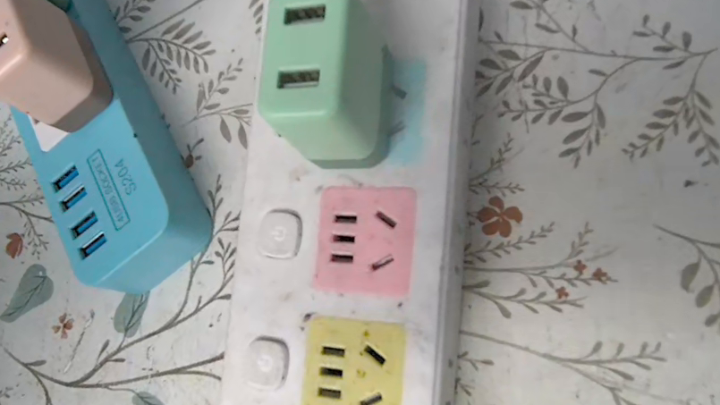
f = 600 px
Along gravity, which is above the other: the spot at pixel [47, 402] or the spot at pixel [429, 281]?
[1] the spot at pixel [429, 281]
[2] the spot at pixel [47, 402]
[1] the spot at pixel [429, 281]
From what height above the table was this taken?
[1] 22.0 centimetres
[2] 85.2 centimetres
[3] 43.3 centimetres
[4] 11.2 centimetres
[1] 22.0 centimetres
